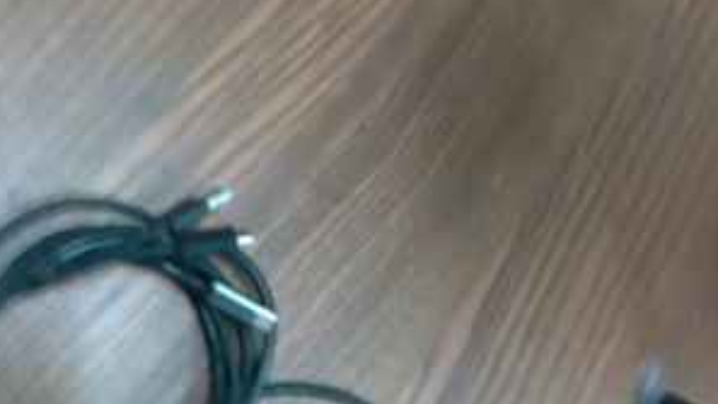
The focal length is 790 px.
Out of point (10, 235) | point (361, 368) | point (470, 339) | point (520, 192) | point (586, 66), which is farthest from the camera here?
point (586, 66)

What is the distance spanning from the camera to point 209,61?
0.351 m

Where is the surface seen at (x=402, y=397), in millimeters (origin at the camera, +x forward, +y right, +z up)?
(359, 18, -86)

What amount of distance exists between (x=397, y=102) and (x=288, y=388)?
0.144 meters

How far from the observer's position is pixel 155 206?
32.9 centimetres

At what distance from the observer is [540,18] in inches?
16.95

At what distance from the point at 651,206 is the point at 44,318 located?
31.0 cm

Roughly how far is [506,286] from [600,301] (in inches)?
2.11

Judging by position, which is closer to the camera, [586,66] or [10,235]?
[10,235]

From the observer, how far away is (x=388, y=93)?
1.264 feet

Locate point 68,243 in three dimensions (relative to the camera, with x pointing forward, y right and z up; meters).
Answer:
(0.303, -0.116, -0.017)

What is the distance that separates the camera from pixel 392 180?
0.377 metres

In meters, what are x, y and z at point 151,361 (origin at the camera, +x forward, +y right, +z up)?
(0.318, -0.085, -0.065)

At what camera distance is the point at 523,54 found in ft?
1.382

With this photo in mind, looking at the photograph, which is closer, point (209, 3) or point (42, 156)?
point (42, 156)

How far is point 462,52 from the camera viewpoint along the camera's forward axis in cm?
40.6

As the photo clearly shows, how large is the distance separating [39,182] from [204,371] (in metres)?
0.104

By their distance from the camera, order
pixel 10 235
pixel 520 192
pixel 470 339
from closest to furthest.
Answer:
1. pixel 10 235
2. pixel 470 339
3. pixel 520 192

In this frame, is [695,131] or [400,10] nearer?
[400,10]

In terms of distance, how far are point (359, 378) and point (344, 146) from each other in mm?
105

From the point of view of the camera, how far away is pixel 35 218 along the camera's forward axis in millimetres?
308

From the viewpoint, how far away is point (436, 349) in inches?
14.57

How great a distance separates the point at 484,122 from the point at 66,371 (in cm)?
23.0
